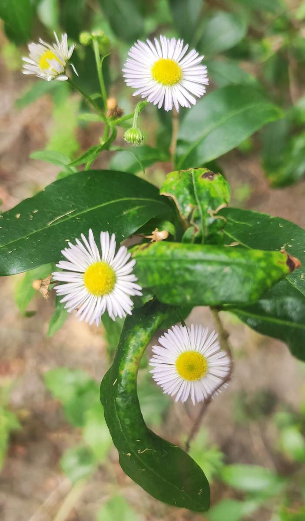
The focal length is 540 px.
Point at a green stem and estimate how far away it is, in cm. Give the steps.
Pixel: (101, 81)
Endpoints: (95, 38), (107, 139)
Apparent span = √((107 − 95)² + (139 − 38)²) = 102 px
Real span ≈ 2.2 cm
Distance = focal length × real span ÷ apparent span = 540 × 2.2 ÷ 102 = 11.6 cm
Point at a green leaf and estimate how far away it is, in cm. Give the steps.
Pixel: (132, 426)
Endpoints: (125, 320), (171, 504)
Apparent span = √((171 − 125)² + (504 − 320)²) = 190 px
Real span ≈ 3.7 cm
Distance = focal length × real span ÷ apparent span = 540 × 3.7 ÷ 190 = 10.5 cm
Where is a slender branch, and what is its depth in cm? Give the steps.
Pixel: (223, 382)
Endpoints: (187, 451), (217, 309)
Apparent span = √((217 − 187)² + (451 − 309)²) = 145 px
Real span ≈ 2.9 cm
Distance = focal length × real span ÷ apparent span = 540 × 2.9 ÷ 145 = 10.8 cm
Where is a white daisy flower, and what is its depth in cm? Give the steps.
Pixel: (96, 278)
Endpoints: (81, 233), (112, 318)
Apparent span = √((112 − 81)² + (318 − 233)²) = 90 px
Real span ≈ 1.8 cm
Distance = focal length × real span ÷ apparent span = 540 × 1.8 ÷ 90 = 10.8 cm
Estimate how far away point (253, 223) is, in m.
0.12
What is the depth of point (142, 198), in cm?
12.6
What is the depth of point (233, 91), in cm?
15.1
